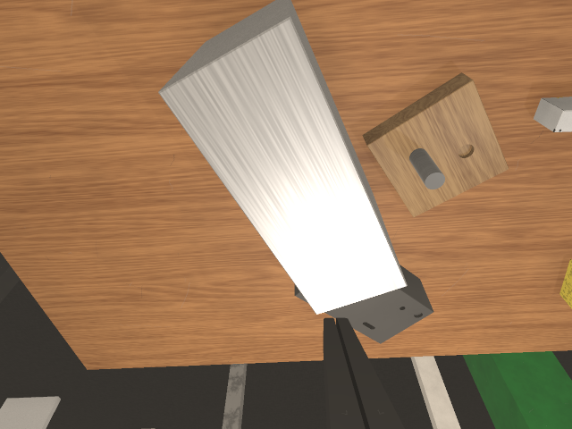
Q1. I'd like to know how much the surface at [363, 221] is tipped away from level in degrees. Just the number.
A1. 0

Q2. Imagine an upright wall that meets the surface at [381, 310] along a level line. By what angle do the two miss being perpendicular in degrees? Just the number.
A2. 0

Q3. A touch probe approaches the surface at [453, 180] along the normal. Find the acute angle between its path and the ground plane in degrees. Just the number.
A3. 90

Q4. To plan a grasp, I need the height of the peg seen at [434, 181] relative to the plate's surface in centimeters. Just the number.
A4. 4

